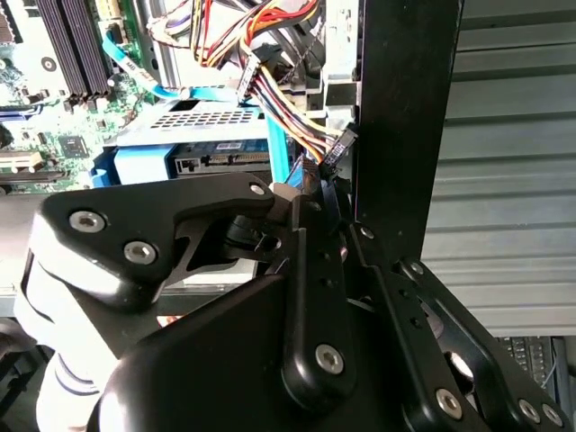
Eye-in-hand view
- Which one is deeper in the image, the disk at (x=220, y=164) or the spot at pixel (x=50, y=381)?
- The spot at pixel (x=50, y=381), it's more distant.
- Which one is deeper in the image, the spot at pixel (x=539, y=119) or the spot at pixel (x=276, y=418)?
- The spot at pixel (x=539, y=119), it's more distant.
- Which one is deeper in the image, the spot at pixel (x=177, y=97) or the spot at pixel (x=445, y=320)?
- The spot at pixel (x=177, y=97), it's more distant.
